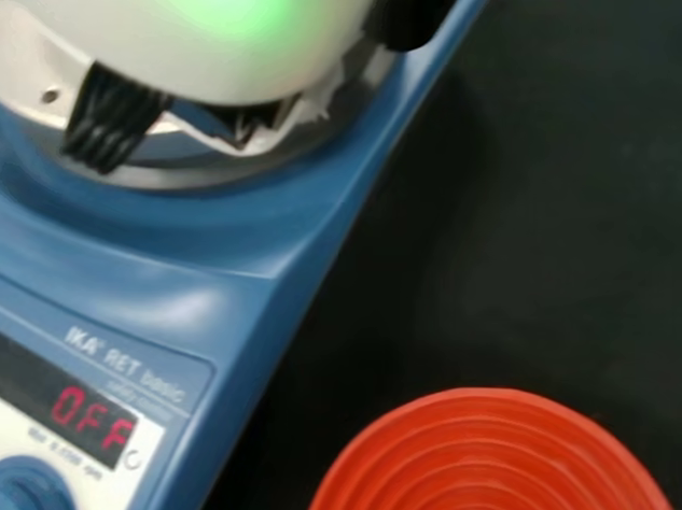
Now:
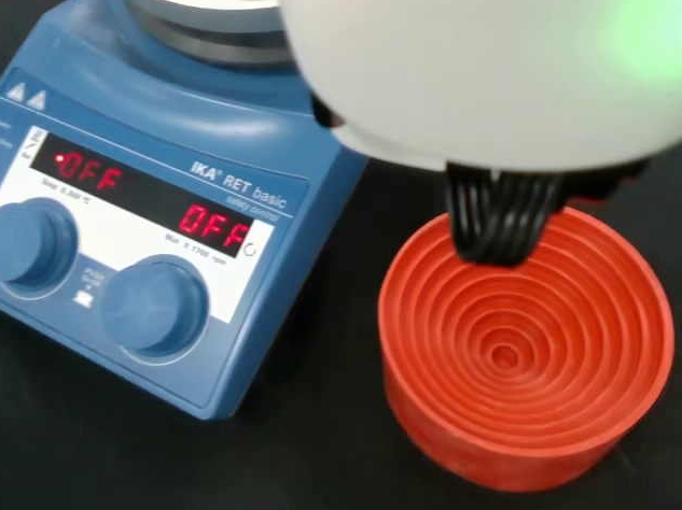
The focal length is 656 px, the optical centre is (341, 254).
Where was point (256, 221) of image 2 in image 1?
[143, 419]
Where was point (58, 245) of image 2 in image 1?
out of view
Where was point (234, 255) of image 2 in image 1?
[112, 466]
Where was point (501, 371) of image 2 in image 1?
out of view
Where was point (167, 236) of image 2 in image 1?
[31, 430]
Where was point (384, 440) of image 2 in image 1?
out of view
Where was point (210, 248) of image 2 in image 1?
[84, 452]
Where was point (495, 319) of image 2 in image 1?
out of view
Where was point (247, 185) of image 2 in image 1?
[135, 365]
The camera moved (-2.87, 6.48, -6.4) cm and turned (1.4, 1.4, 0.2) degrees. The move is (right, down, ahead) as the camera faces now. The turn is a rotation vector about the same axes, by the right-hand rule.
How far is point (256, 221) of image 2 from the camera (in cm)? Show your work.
In image 1: (143, 419)
Lens distortion: small
Corrected for the turn = (143, 419) rotated by (-1.4, -1.4, -0.2) degrees = (125, 438)
Parallax in y = 438 - 221 = 217 px
Pixels from centre = 438 - 254 = 184 px
Depth = (focal length × move down - pixels from centre × move ahead) / parallax = (656 × 6.48 - 184 × (-6.4)) / 217 = (4250.88 - (-1177.6)) / 217 = 5428.48 / 217 = 25.0 cm
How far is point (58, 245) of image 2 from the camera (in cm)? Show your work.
In image 1: out of view, so can't triangulate
Depth ≈ 26.1 cm
